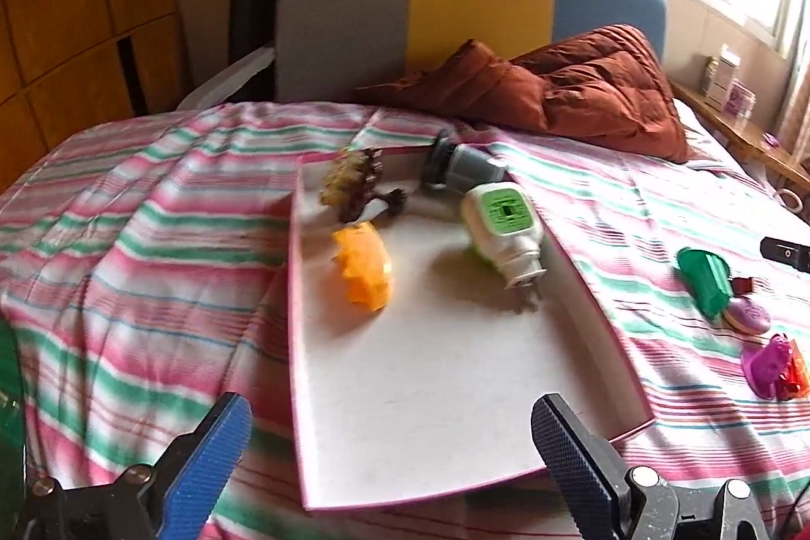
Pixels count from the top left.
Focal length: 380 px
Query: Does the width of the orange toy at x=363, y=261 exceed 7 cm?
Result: nope
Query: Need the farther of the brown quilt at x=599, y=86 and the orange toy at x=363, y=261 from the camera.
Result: the brown quilt
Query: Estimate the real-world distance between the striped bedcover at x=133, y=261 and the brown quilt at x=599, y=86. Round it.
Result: roughly 64 cm
